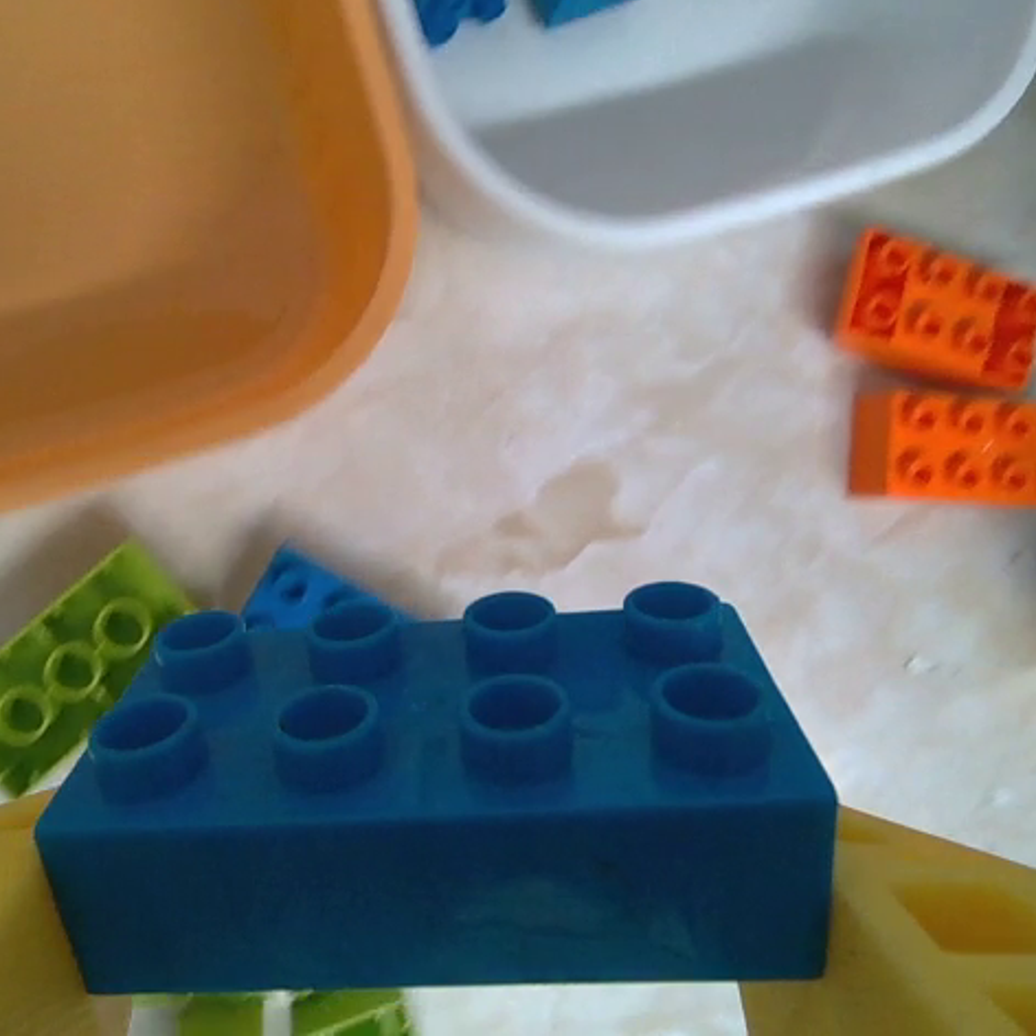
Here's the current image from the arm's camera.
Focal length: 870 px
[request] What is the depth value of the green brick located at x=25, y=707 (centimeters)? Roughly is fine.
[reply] 21
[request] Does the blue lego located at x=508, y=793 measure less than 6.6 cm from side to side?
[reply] yes
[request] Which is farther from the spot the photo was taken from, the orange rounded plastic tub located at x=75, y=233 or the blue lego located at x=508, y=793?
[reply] orange rounded plastic tub
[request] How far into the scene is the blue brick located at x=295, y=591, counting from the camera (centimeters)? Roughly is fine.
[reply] 22
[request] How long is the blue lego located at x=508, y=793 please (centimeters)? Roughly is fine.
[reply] 6
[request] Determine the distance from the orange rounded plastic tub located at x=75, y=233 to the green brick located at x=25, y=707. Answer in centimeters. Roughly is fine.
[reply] 12
